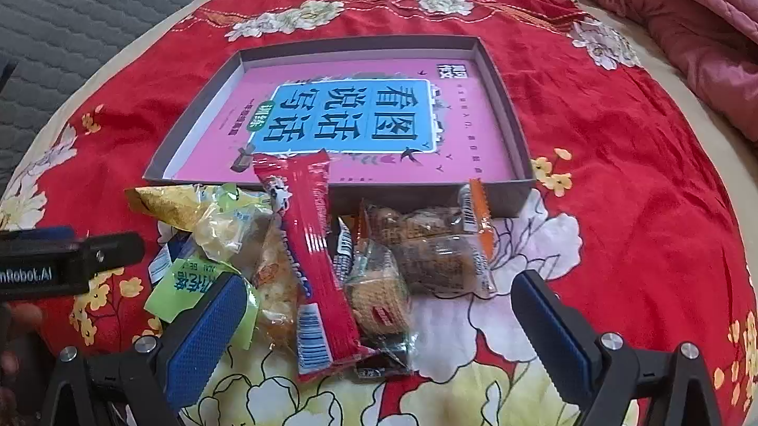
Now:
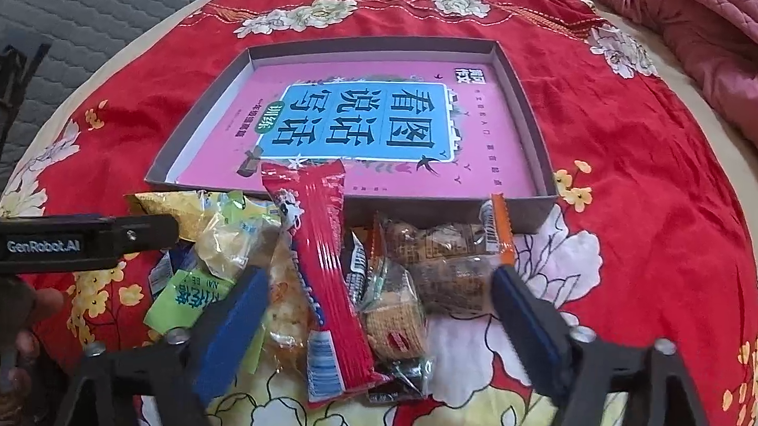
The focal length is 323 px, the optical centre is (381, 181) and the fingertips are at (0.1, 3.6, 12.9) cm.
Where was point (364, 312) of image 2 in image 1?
[348, 286]
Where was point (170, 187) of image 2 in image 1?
[167, 182]
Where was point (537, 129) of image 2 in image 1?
[516, 120]
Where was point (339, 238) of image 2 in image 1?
[324, 219]
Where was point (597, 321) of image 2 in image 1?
[578, 301]
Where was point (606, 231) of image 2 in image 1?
[586, 214]
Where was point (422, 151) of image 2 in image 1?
[406, 143]
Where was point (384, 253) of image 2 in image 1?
[368, 236]
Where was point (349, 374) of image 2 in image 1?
[336, 346]
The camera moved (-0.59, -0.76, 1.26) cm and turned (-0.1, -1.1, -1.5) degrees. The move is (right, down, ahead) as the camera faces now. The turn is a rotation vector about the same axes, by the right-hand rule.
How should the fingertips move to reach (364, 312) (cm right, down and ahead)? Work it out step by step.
In image 1: (348, 286)
Lens distortion: too large to triangulate
Estimated depth ≈ 12.9 cm
Right of the camera ≈ -0.7 cm
Down from the camera ≈ 5.6 cm
Offset = (right, down, depth) - fingertips = (-0.7, 5.6, 12.9) - (0.1, 3.6, 12.9) = (-0.8, 2.0, 0.0) cm
Between the fingers? no
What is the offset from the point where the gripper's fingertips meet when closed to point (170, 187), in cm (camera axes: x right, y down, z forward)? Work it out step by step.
In image 1: (167, 182)
Lens distortion: too large to triangulate
Estimated depth ≈ 20.4 cm
Right of the camera ≈ -15.7 cm
Down from the camera ≈ 0.4 cm
Offset = (right, down, depth) - fingertips = (-15.7, 0.4, 20.4) - (0.1, 3.6, 12.9) = (-15.8, -3.2, 7.5) cm
Between the fingers? no
